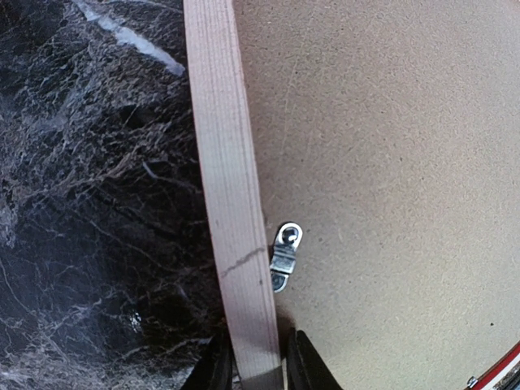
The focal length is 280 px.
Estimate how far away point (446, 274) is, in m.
0.106
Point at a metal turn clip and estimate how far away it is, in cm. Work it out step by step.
Location: (289, 235)
Opposite edges: (274, 292), (292, 222)
Apparent size = sqrt((292 - 274)^2 + (292 - 222)^2) = 72 px
Actual size ≈ 2.6 cm
Distance = focal length * actual size / apparent size = 280 * 2.6 / 72 = 10.1 cm
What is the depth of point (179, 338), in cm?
9.6
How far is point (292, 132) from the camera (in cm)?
9.2
